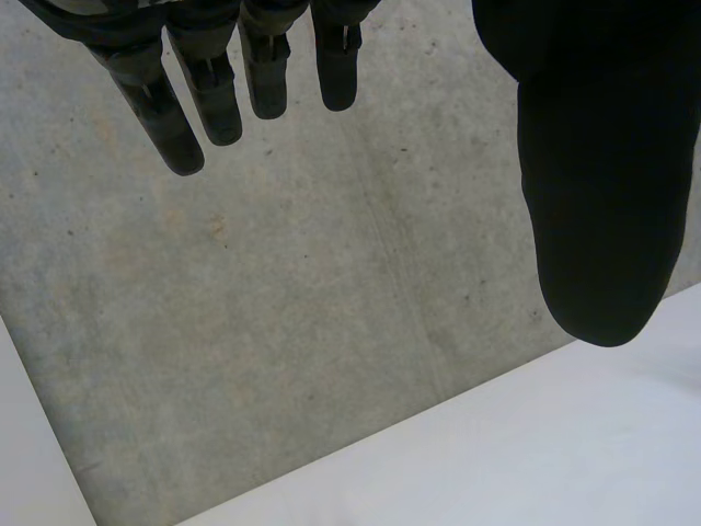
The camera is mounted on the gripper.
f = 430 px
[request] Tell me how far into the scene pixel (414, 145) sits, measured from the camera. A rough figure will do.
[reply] Roughly 71cm from the viewpoint.
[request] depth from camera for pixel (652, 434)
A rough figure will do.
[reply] 48cm from the camera.
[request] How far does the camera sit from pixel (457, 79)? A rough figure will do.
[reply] It's 72cm away.
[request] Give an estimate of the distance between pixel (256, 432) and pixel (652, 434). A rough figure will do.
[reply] Best guess: 54cm.
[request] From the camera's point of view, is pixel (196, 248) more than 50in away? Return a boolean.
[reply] false
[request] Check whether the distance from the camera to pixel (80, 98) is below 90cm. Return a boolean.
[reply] true
